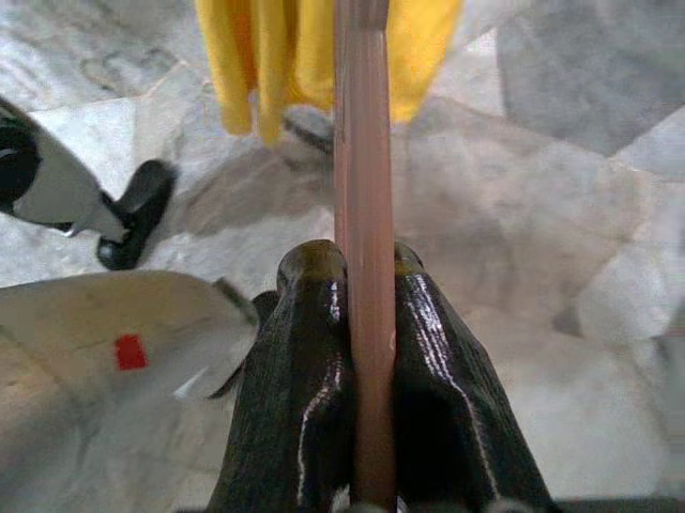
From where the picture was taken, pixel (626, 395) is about 72.8 centimetres away.
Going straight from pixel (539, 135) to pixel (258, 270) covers 54.4 centimetres.
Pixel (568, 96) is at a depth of 77.2 centimetres.
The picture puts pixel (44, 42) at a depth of 74.8 centimetres.
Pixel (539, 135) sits 76.2 centimetres from the camera.
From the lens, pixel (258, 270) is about 71.0 centimetres away.
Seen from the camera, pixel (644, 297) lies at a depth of 74.4 centimetres.
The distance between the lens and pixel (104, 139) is 72.7 centimetres.
